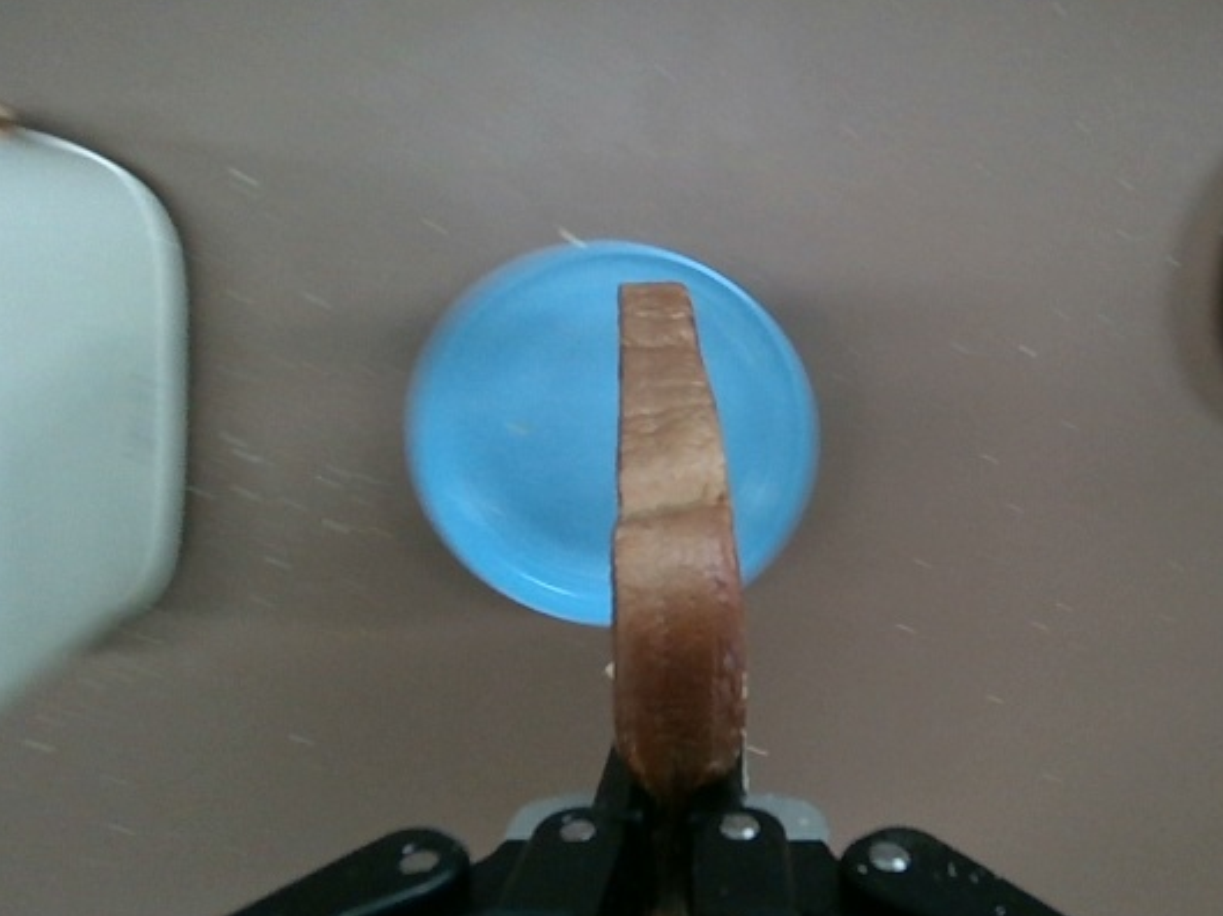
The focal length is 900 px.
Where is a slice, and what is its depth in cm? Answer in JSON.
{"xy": [673, 558], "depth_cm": 12.8}
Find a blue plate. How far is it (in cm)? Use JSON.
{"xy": [514, 392], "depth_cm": 45.6}
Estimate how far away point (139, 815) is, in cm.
49.3
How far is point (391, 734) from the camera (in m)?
0.50
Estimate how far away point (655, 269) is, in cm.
44.3
